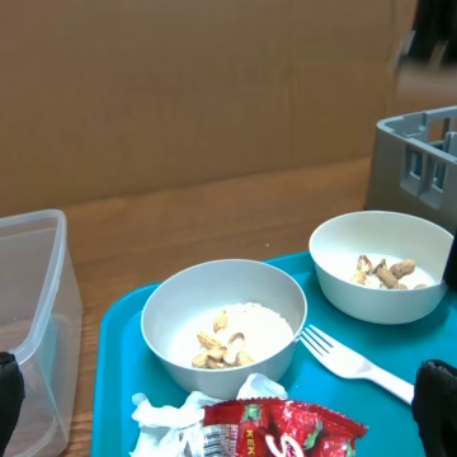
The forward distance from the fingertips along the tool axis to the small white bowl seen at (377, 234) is 11 inches.
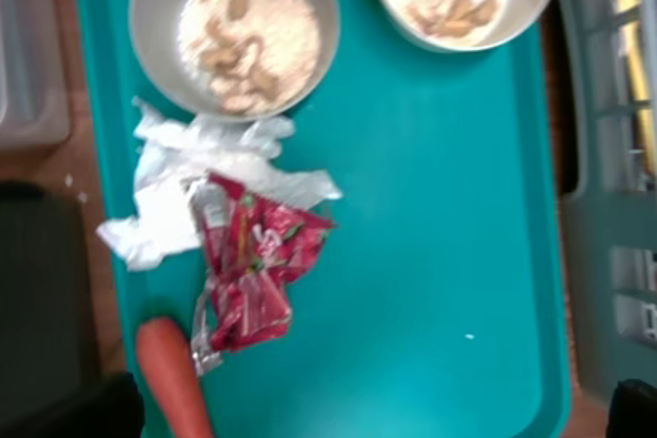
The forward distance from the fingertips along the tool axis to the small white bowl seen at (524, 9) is 11 inches.
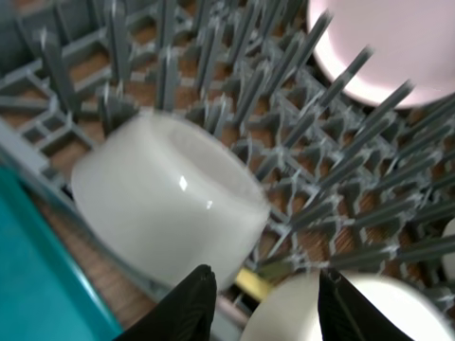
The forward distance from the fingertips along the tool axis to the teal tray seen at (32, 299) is 3 inches.
